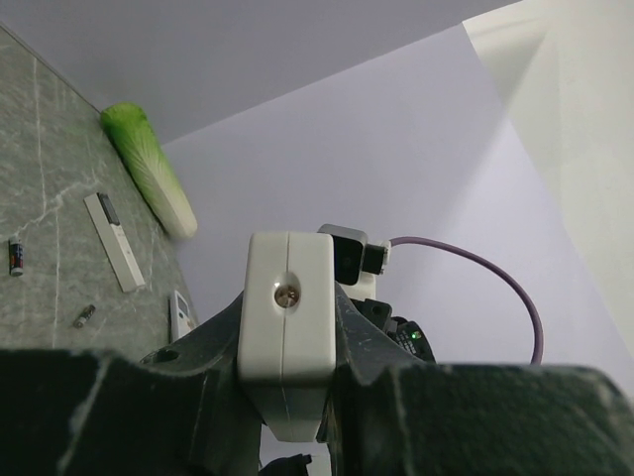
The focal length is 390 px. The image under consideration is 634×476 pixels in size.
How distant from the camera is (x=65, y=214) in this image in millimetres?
506

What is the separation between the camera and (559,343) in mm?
860

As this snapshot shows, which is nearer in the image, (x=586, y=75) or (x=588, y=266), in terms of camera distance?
(x=588, y=266)

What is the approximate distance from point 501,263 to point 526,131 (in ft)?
1.223

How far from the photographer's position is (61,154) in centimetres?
55.9

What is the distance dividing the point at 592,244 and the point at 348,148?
0.645m

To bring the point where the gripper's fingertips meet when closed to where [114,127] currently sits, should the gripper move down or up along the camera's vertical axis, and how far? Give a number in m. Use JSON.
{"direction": "up", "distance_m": 0.234}

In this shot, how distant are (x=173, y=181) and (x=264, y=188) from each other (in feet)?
0.682

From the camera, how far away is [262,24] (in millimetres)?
758

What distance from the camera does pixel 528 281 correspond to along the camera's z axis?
2.890 feet

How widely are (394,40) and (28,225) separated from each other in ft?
2.882

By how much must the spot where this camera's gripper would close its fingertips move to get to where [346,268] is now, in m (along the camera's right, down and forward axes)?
(0.031, 0.005, 0.168)

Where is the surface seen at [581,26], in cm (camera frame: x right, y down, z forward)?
(71.9, -58.0, 104.0)

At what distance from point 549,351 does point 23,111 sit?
3.476ft

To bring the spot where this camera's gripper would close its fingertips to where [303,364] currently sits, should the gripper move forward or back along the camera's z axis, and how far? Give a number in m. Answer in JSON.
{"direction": "back", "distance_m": 0.071}

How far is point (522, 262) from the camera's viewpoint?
88.8 cm

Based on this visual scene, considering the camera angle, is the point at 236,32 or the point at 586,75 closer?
the point at 236,32

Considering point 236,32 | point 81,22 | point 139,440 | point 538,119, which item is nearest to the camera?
point 139,440

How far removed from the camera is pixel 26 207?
43.5cm

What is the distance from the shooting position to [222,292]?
2.876 feet

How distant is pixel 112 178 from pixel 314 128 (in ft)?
1.561

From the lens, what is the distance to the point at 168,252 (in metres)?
0.822

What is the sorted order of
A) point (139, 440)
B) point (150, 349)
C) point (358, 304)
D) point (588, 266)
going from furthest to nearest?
point (588, 266)
point (150, 349)
point (358, 304)
point (139, 440)

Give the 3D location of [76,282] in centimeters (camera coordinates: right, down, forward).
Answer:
(-29.2, 5.1, 46.9)

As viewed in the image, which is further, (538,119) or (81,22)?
(538,119)

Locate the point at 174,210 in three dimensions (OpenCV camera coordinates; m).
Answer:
(-0.298, -0.063, 0.819)

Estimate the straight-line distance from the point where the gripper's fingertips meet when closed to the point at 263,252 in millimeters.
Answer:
59
